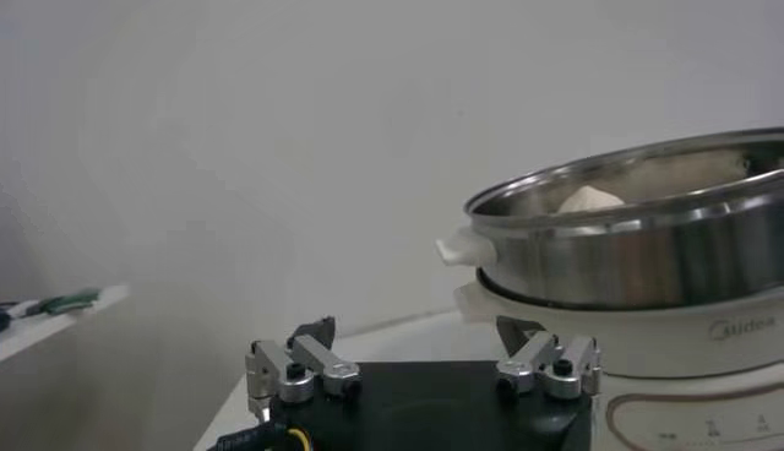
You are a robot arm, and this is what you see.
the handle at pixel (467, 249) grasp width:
43 mm.
